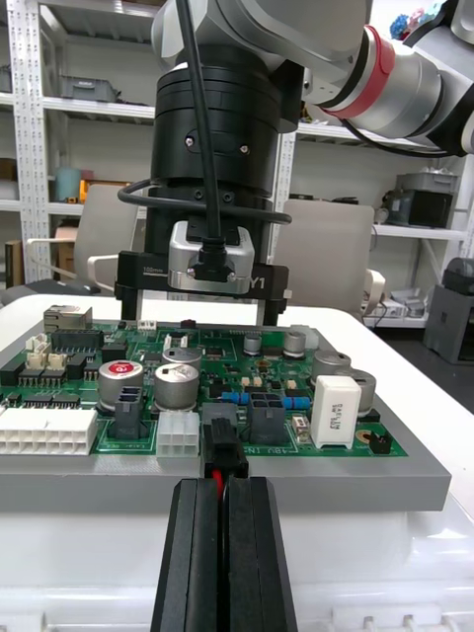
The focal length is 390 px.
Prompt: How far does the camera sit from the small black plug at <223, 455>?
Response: 11.3 centimetres.

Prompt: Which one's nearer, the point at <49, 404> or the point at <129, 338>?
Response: The point at <49, 404>.

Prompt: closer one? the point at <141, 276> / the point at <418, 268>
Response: The point at <141, 276>.

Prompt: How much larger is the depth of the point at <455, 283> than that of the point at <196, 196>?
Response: 219.6 centimetres.

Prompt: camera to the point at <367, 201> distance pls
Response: 280.0 centimetres.

